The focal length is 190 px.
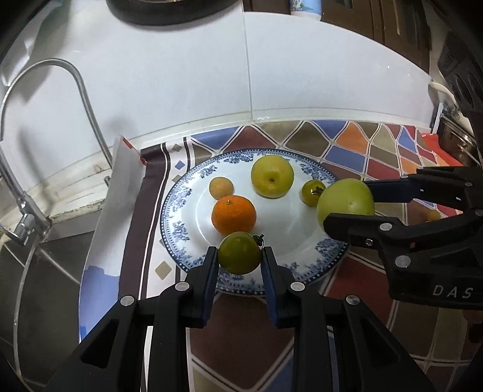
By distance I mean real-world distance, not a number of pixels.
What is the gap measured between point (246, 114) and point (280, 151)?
0.313 ft

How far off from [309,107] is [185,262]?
0.34 metres

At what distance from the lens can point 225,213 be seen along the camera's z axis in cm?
16.4

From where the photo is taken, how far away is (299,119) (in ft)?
0.98

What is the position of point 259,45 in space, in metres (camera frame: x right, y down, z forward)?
(0.032, -0.254, 0.214)

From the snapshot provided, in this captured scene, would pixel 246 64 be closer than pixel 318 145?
Yes

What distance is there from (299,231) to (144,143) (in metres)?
0.28

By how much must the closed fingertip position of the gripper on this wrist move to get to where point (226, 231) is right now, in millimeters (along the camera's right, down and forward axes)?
(-11, -10, 36)

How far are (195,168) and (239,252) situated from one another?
18.5 centimetres

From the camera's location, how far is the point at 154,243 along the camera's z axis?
186mm

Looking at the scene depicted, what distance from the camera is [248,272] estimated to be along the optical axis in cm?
11.4

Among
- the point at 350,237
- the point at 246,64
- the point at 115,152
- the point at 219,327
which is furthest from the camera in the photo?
the point at 246,64

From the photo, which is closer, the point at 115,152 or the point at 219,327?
the point at 219,327

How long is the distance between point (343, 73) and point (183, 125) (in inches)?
13.03

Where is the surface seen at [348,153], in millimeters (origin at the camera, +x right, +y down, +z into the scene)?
(202, -94, 290)

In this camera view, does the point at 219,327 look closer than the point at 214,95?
Yes

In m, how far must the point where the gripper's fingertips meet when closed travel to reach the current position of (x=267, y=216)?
0.08

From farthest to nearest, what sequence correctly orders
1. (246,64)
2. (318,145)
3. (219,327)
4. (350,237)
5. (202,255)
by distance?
(318,145) > (246,64) > (202,255) > (219,327) > (350,237)

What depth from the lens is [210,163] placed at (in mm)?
269

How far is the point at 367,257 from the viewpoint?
0.15 metres

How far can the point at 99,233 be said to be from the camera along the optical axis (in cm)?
16.2

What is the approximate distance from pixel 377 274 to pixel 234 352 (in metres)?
0.15

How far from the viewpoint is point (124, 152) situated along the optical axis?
0.730 feet

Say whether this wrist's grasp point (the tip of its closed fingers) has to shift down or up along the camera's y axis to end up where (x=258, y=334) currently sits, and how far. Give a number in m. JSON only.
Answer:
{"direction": "down", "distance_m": 0.064}

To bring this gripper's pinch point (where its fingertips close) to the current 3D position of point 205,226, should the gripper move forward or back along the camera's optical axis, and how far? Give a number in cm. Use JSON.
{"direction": "forward", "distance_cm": 6.3}

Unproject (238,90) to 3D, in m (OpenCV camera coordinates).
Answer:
(-0.001, -0.190, 0.265)

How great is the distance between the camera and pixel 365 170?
0.25m
